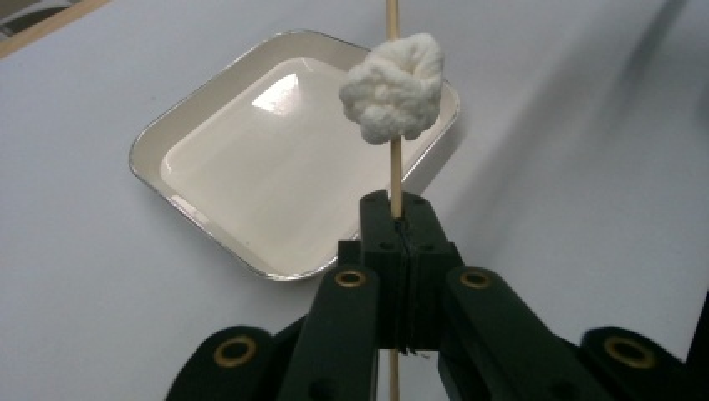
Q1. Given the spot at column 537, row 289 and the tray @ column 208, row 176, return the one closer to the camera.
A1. spot at column 537, row 289

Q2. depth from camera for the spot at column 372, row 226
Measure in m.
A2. 0.090

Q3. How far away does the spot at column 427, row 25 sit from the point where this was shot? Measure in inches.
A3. 10.8

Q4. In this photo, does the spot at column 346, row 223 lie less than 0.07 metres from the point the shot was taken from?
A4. no

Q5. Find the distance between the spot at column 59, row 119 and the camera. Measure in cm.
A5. 25.9

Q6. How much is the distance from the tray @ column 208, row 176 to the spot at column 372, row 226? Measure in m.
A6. 0.149

